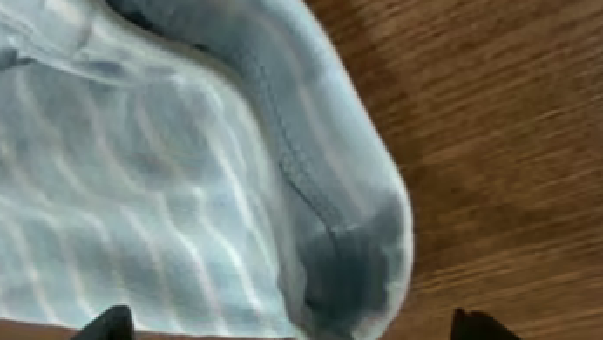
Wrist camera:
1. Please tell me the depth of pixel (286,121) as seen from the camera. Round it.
4 in
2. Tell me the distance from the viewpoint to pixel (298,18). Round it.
4 in
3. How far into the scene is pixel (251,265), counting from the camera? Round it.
5 in
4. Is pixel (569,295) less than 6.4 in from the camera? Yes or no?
yes
